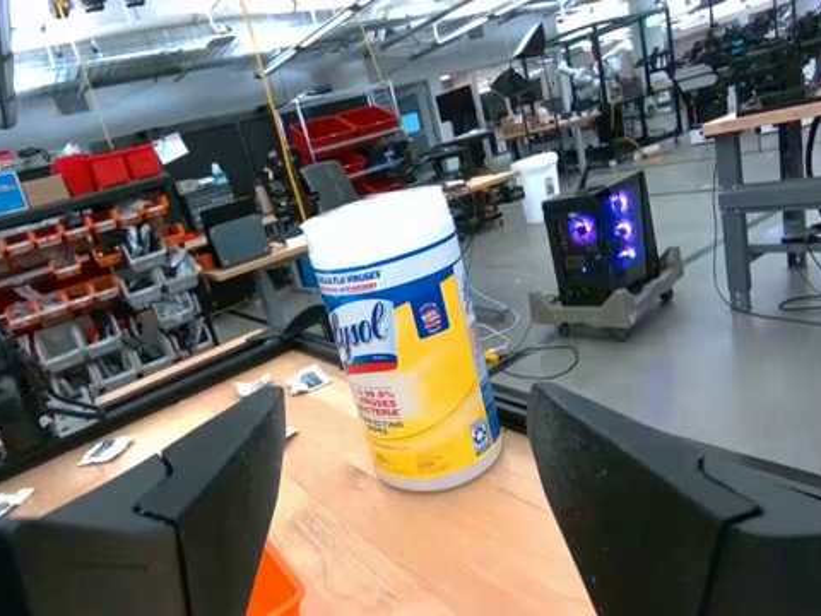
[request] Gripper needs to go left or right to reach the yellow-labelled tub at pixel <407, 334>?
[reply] right
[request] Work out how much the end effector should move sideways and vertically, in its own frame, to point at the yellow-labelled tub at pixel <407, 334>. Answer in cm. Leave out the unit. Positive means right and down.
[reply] (2.6, 8.8)
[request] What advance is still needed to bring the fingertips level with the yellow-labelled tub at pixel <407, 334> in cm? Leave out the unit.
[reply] 24.2
